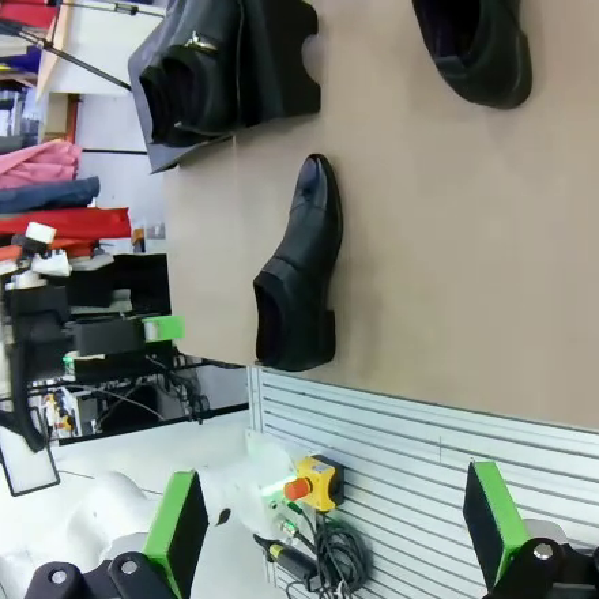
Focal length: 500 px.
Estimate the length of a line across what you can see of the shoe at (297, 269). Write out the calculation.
Real size: about 26.3 cm
Endpoints: (291, 371), (304, 162)
Apparent size = sqrt((304 - 291)^2 + (371 - 162)^2) = 209 px
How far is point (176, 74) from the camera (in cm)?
55.7
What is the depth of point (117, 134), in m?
4.112
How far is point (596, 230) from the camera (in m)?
0.366
